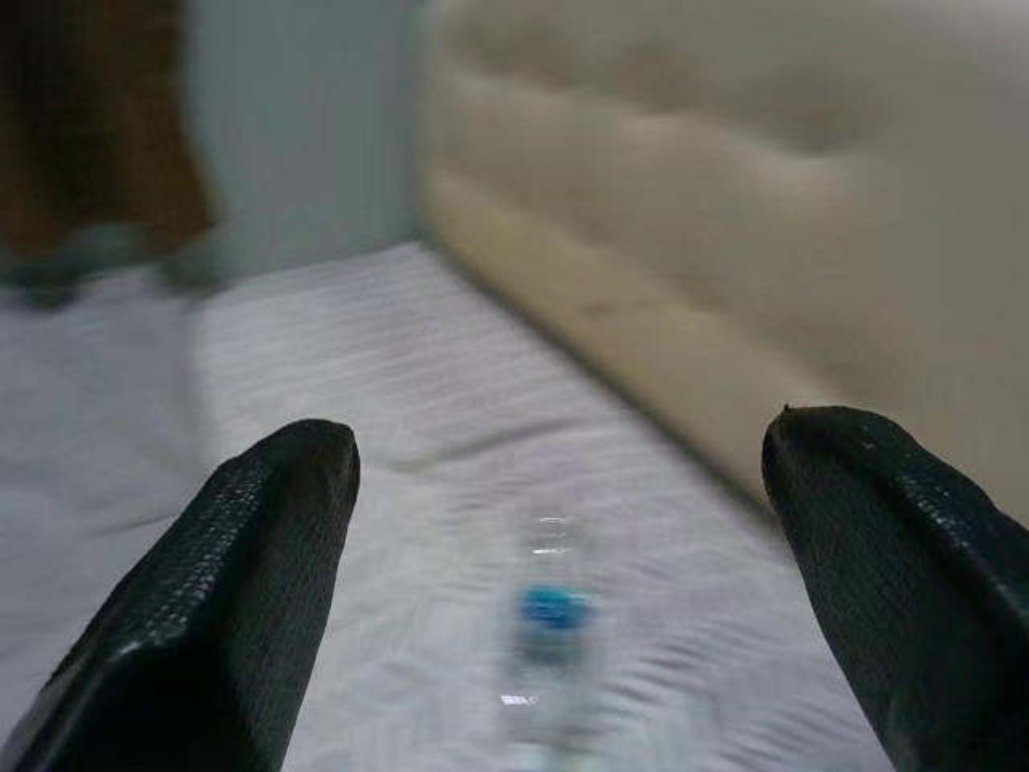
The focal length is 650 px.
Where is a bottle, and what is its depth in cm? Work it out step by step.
Pixel: (544, 679)
Edges: (508, 639), (592, 649)
Span in pixels = sqrt((592 - 508)**2 + (649 - 639)**2) = 85 px
Real span ~ 6.6 cm
Depth = focal length * real span / span in pixels = 650 * 6.6 / 85 = 50.5 cm
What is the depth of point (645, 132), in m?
0.615
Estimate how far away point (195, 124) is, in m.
0.901
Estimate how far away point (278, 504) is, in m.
0.072
